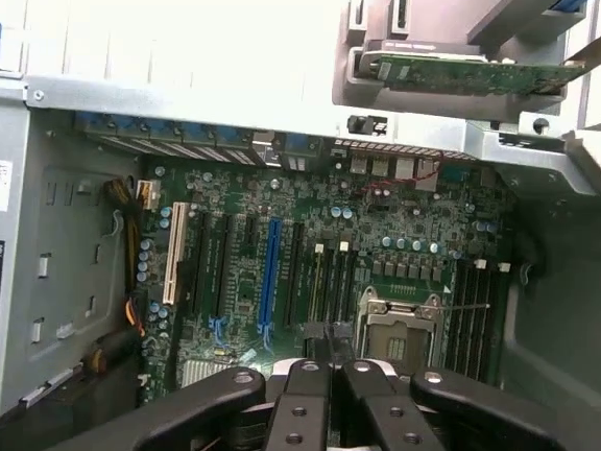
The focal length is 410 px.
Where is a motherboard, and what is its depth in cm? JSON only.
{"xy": [388, 246], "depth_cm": 35.6}
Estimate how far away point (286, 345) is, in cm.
35.7
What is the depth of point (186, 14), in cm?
37.2
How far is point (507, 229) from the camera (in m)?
0.358
